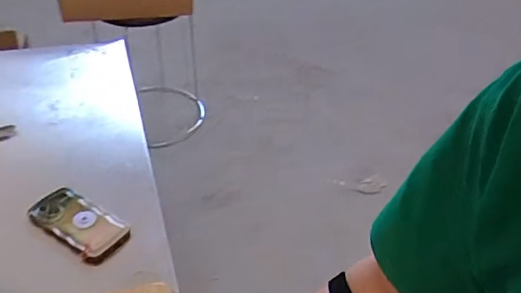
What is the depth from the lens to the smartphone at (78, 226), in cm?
84.4
